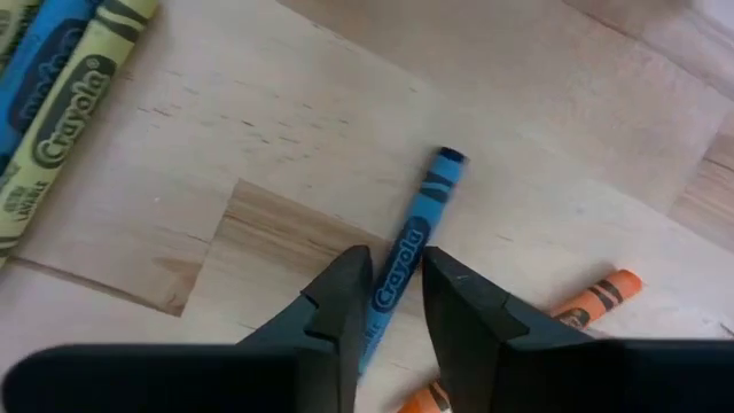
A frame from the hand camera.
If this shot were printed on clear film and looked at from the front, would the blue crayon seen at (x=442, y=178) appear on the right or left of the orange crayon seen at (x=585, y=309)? left
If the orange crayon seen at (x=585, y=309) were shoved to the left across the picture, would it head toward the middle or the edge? the middle
